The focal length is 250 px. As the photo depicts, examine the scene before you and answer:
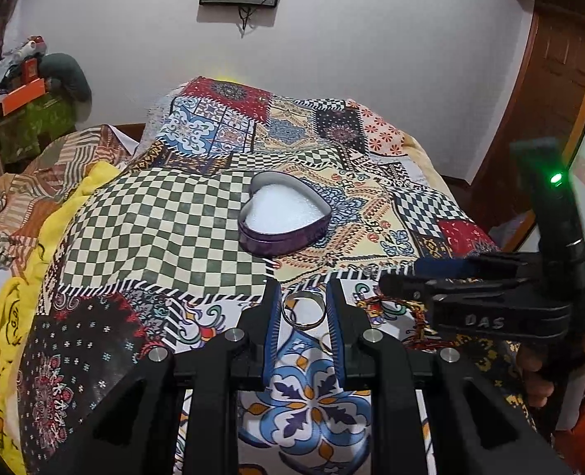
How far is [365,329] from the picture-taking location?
85mm

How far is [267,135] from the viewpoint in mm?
568

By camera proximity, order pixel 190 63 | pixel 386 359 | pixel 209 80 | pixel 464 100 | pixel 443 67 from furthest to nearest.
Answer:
1. pixel 464 100
2. pixel 443 67
3. pixel 190 63
4. pixel 209 80
5. pixel 386 359

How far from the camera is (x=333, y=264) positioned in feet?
0.734

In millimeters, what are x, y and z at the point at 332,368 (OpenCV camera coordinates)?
(24, 83, 144)

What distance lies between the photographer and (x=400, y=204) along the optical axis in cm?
32.6

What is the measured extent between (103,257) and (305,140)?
49.9 centimetres

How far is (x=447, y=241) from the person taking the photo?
1.051 ft

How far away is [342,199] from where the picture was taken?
13.44 inches

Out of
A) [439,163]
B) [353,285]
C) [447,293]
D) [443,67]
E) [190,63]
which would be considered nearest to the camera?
[447,293]

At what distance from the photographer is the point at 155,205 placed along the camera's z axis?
0.255 metres

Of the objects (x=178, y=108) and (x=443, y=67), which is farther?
(x=443, y=67)

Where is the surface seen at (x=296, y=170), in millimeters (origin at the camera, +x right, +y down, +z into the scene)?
(6, -98, 364)

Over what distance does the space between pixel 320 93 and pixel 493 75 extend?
1441mm

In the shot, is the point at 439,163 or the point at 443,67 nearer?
the point at 443,67

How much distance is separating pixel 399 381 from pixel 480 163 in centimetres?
234.9

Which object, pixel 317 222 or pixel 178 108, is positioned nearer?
pixel 317 222

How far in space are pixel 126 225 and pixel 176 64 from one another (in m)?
1.299

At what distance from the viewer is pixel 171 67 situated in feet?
3.402

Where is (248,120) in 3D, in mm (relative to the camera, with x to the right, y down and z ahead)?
(-109, -282, 565)

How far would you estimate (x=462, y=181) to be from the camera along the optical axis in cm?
189.4

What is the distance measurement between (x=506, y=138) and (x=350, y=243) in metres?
2.095

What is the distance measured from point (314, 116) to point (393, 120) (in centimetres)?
106.3
